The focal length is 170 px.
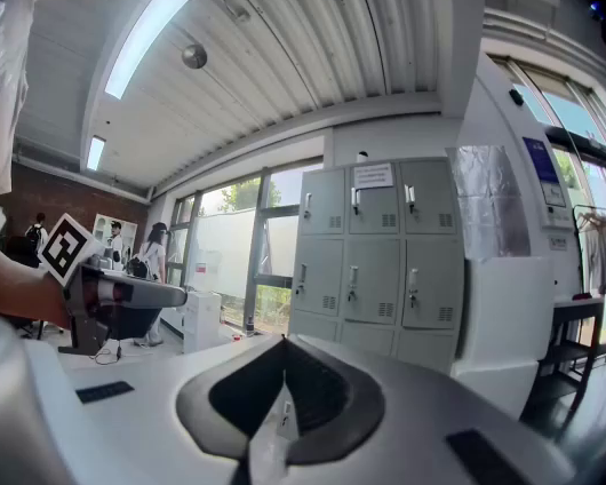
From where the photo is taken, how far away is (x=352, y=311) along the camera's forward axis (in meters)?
0.828

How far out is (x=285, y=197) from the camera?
7.089 feet

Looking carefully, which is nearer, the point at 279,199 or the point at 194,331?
the point at 194,331

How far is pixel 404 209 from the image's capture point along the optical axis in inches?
32.73

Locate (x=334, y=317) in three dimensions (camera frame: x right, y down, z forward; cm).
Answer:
(17.0, 39.2, 86.0)

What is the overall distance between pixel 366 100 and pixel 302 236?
165.5 centimetres

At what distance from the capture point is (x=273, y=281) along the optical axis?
192.5cm

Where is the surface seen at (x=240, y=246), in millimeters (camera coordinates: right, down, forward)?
(-875, 54, 2324)

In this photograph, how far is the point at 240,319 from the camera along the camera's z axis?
6.720 ft

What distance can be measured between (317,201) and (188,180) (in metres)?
3.212

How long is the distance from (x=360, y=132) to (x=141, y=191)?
522.1cm

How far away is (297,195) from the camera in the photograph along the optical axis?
2092 millimetres

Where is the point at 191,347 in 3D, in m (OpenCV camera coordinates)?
(-1.133, 1.085, 1.391)

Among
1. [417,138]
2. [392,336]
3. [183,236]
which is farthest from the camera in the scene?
[183,236]

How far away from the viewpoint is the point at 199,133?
201.7cm

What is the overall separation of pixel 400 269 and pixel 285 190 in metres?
1.765

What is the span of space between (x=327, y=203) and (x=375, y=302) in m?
0.614

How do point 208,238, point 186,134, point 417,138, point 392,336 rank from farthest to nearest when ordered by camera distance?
1. point 208,238
2. point 186,134
3. point 417,138
4. point 392,336

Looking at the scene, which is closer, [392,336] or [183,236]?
[392,336]

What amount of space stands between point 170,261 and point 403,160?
4.193m

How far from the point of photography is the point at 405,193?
2.773 ft

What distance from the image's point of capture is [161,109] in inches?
57.47

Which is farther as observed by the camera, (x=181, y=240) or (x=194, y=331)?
(x=181, y=240)
